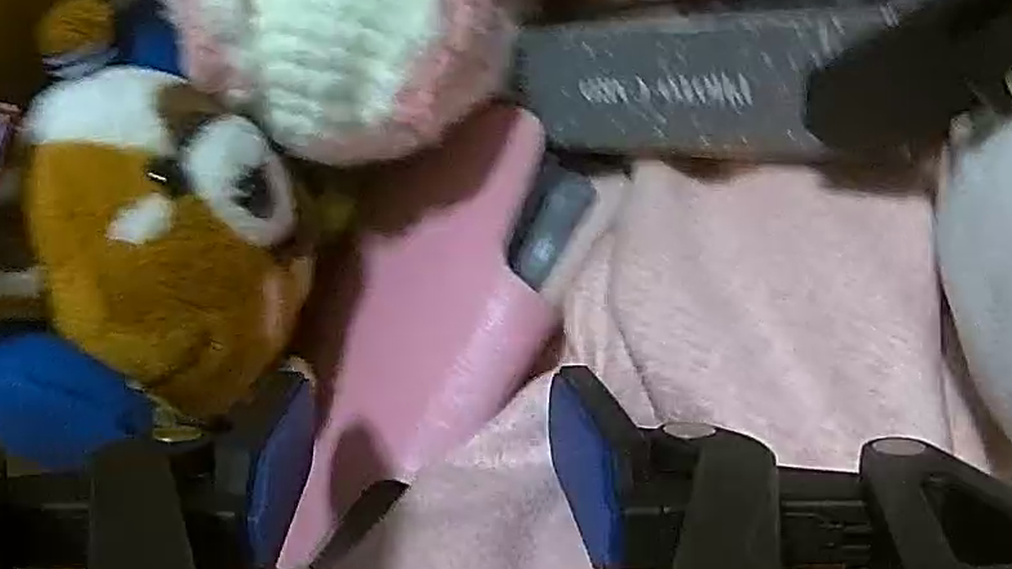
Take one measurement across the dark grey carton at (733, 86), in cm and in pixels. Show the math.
Physical span ≈ 2.5 cm
Edges: (724, 5), (742, 160)
Span in pixels = √((742 - 724)² + (160 - 5)²) = 156 px
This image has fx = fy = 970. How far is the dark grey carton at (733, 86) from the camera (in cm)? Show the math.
Depth = focal length · physical span / span in pixels = 970 · 2.5 / 156 = 15.5 cm
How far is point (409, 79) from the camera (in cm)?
16.5
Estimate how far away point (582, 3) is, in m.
0.179
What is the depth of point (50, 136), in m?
0.162
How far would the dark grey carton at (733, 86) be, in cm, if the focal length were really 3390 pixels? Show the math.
Depth = focal length · physical span / span in pixels = 3390 · 2.5 / 156 = 54.3 cm
